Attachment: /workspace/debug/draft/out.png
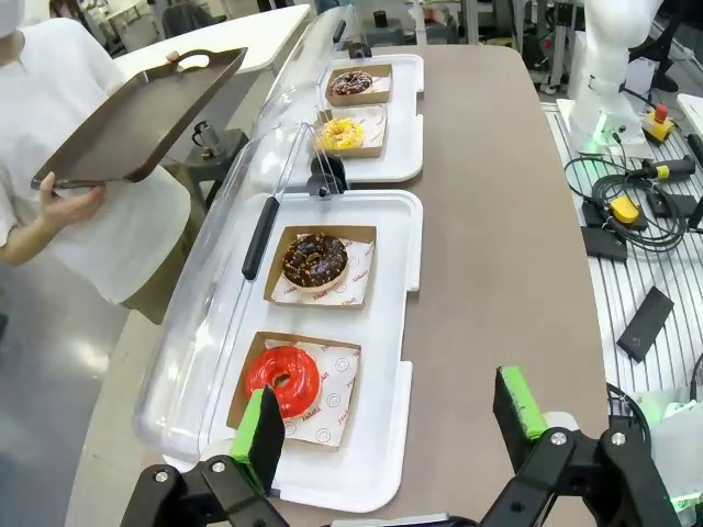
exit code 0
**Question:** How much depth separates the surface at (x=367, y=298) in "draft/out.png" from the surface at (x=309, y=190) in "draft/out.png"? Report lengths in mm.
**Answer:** 90 millimeters

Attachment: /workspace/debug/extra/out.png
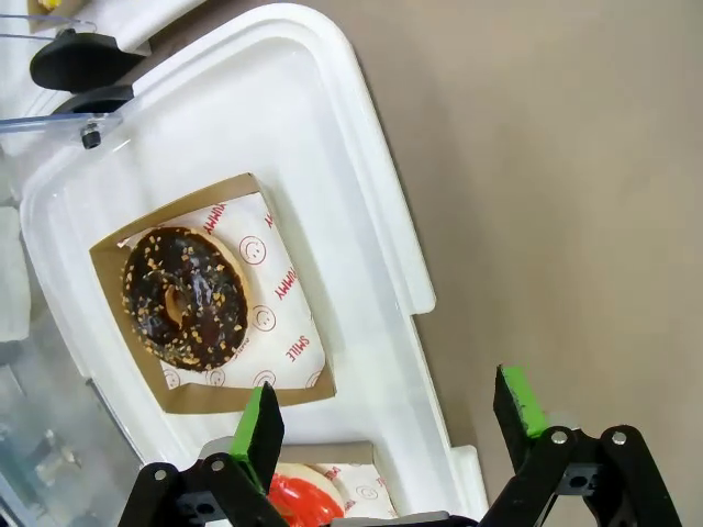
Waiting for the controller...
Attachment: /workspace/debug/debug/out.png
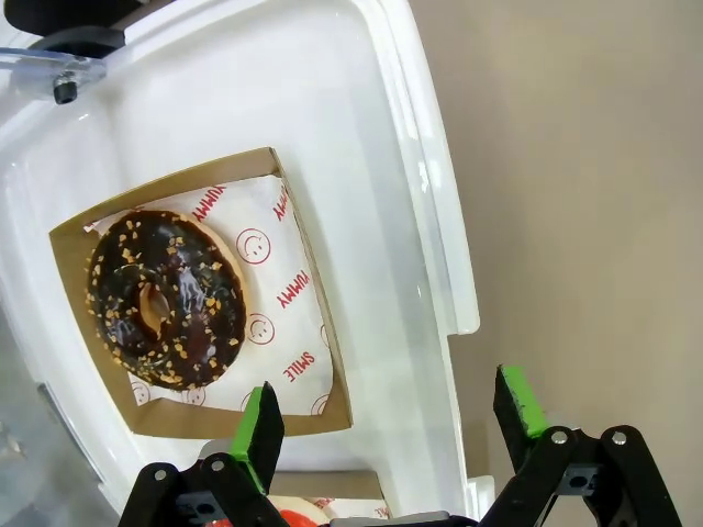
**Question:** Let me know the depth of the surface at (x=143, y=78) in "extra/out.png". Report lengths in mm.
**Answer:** 190 millimeters

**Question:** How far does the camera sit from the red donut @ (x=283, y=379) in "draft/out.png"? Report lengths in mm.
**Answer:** 452 millimeters

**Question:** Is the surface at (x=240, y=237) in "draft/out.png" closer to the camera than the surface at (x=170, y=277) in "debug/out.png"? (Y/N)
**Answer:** N

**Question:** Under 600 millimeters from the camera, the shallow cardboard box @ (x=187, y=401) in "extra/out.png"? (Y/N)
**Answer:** Y

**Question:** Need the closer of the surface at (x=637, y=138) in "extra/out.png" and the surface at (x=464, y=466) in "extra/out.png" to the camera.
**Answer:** the surface at (x=637, y=138) in "extra/out.png"

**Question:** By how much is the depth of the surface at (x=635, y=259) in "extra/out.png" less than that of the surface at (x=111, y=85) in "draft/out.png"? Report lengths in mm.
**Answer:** 394 millimeters

